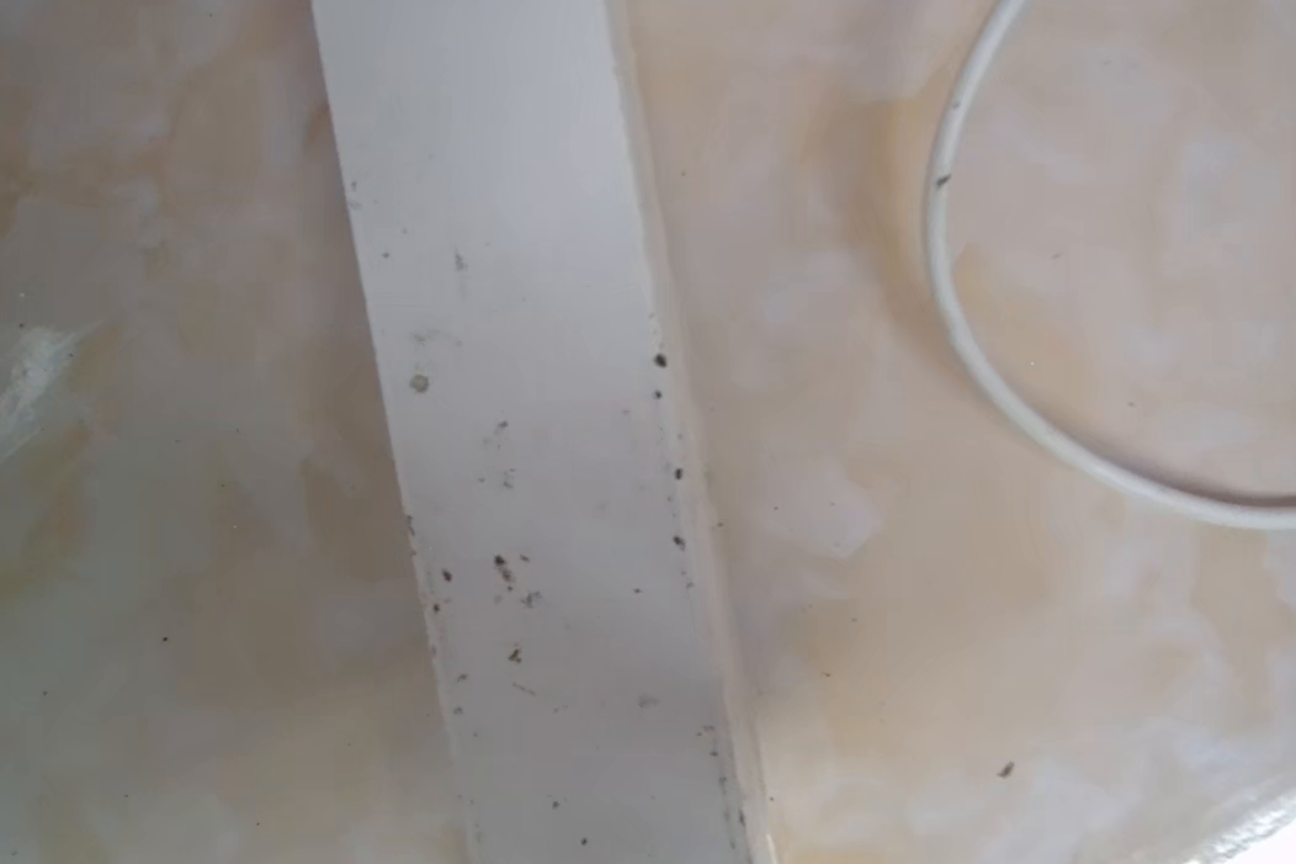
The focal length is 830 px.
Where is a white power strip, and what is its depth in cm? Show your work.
Location: (531, 386)
Opposite edges: (421, 601), (714, 549)
Apparent size = √((714 - 421)² + (601 - 549)²) = 298 px
Actual size ≈ 4.4 cm
Distance from the camera = focal length × actual size / apparent size = 830 × 4.4 / 298 = 12.3 cm
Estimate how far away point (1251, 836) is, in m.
0.14
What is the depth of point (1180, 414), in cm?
14.1
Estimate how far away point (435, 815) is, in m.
0.14
